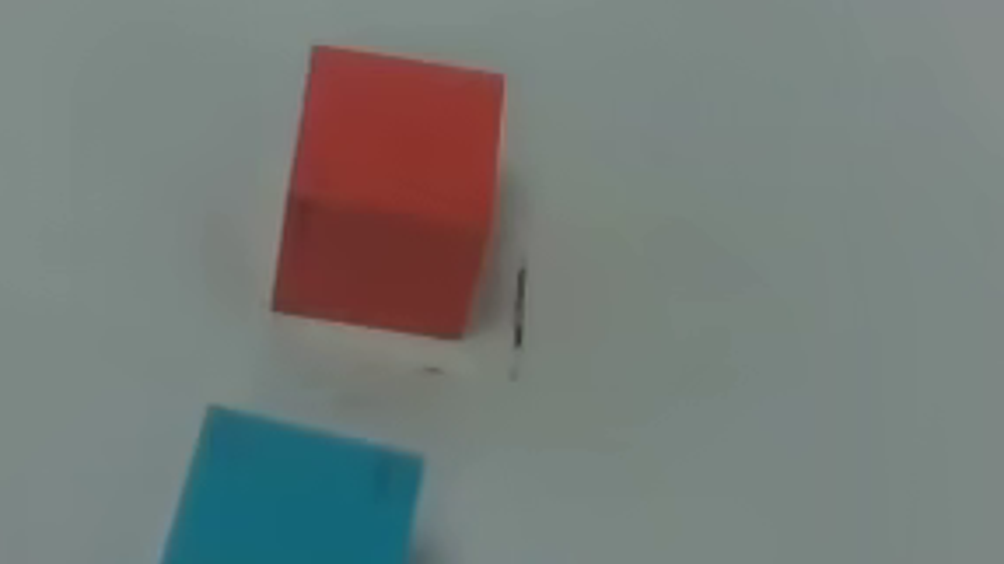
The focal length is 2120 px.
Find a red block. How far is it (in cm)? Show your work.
Position in the image: (393, 180)
Edge pixels: (373, 323), (414, 60)
Size in pixels = sqrt((414 - 373)^2 + (323 - 60)^2) = 266 px
Actual size: about 5.3 cm
Distance = focal length * actual size / size in pixels = 2120 * 5.3 / 266 = 42.2 cm
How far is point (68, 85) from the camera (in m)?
0.462
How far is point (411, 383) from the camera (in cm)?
42.6
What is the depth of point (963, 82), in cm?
50.3
